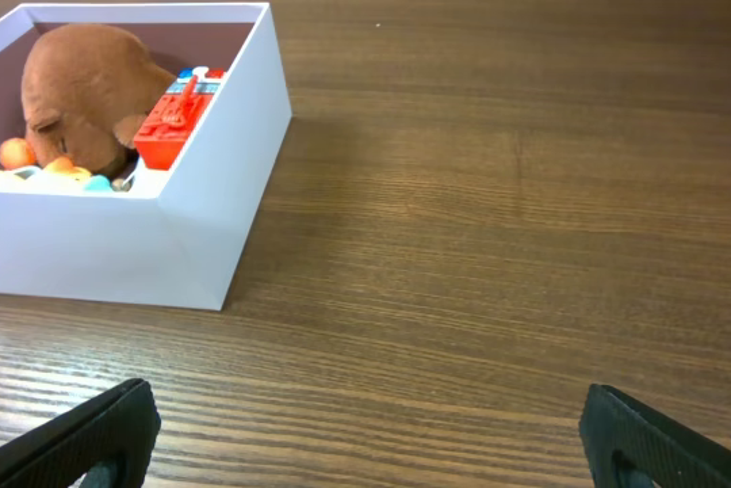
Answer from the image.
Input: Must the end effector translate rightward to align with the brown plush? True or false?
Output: False.
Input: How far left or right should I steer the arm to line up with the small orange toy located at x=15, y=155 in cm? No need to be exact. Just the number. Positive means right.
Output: -23
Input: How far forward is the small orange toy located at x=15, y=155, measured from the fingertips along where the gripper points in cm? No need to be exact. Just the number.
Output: 20
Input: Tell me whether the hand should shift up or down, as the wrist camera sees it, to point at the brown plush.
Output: up
